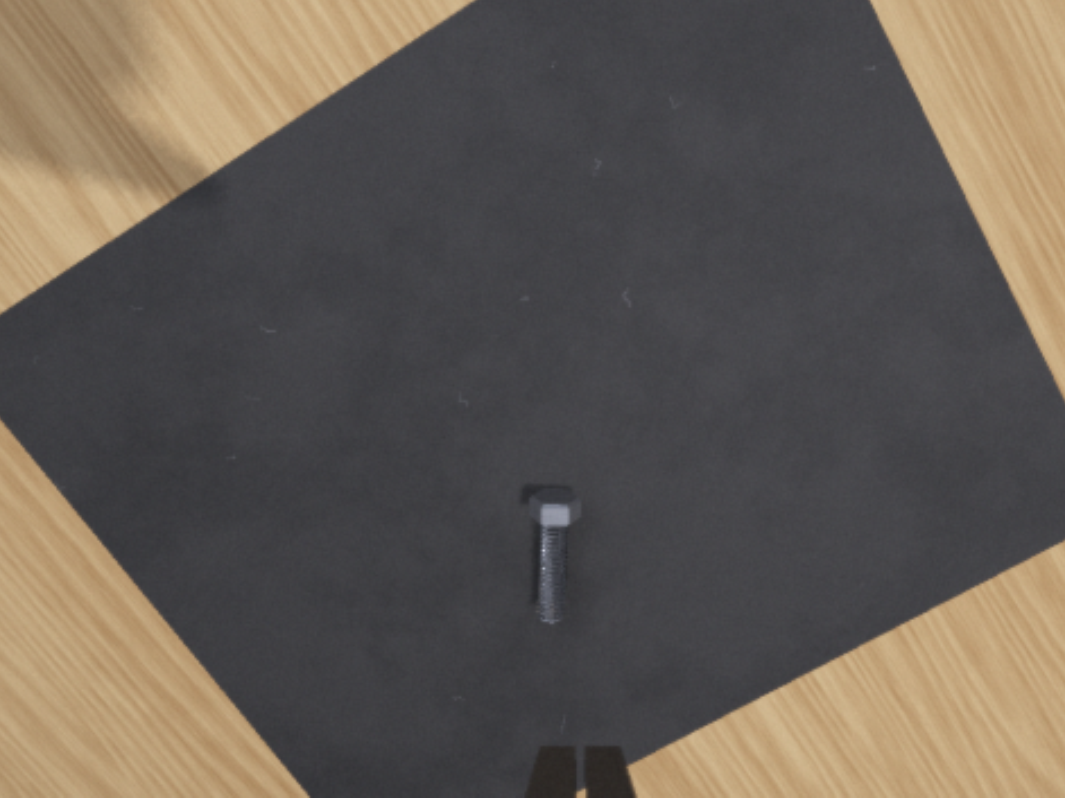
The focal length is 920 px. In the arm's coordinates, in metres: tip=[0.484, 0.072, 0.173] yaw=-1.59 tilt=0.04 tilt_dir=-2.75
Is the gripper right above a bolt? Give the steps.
Bolt: at (552, 548)
Spot straight below the gripper: (565, 318)
Error right in the image ≈ -0.005 m
Error up in the image ≈ -0.079 m
Image right, in the arm's axes = (cos(yaw), sin(yaw)) = (cos(-1.59), sin(-1.59)) = (-0.019, -1.000)
Image up, in the arm's axes = (-sin(yaw), cos(yaw)) = (1.000, -0.019)
Move = error right · image right + error up · image up = -0.005 · (-0.019, -1.000) + (-0.079) · (1.000, -0.019) = (-0.079, 0.007) m
Goal = tip + move = (0.484, 0.072) + (-0.079, 0.007) = (0.405, 0.079) m
Distance to move = √((-0.079)² + 0.007²) = 0.079 m
Lined up (within 0.02 m)? 0.079 ≥ 0.02, so no
